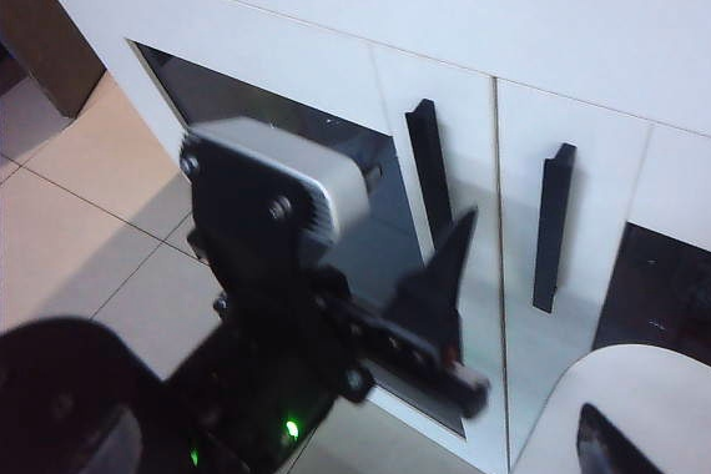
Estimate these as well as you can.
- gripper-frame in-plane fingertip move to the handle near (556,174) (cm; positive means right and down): (7.5, 4.5)
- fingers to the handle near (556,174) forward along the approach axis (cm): 16.6
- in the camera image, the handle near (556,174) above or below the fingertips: above
